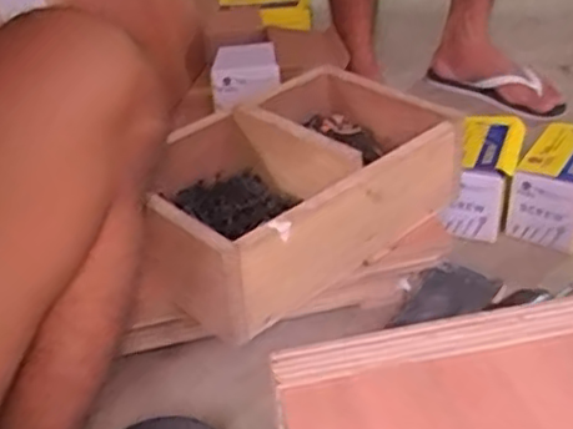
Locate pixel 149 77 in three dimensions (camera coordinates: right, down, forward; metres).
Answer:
(-0.082, -0.082, 0.463)

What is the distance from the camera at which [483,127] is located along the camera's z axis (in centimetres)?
100.4

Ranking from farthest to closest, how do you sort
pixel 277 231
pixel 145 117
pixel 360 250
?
1. pixel 360 250
2. pixel 277 231
3. pixel 145 117

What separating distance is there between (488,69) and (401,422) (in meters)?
1.080

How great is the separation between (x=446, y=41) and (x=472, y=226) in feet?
1.479

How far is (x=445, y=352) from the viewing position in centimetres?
31.2

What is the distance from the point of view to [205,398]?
2.616 ft

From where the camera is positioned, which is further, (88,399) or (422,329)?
(88,399)

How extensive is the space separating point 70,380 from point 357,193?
1.195 ft

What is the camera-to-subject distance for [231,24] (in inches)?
47.19

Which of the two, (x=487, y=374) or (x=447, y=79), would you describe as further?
(x=447, y=79)

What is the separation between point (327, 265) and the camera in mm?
733

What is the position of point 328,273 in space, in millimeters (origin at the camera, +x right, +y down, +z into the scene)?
(41, 57, 736)

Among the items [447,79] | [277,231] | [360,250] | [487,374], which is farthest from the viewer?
[447,79]

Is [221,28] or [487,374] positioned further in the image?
[221,28]

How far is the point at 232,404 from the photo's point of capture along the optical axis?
77.7 centimetres

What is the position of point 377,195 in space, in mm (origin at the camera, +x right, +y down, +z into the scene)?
(92, -20, 771)

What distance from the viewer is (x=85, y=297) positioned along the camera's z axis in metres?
0.463

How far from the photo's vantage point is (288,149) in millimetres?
814

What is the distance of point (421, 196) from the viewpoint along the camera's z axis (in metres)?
0.825

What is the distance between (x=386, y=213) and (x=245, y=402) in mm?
238

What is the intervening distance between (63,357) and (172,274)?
26.9cm

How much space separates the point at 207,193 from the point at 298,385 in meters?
0.538
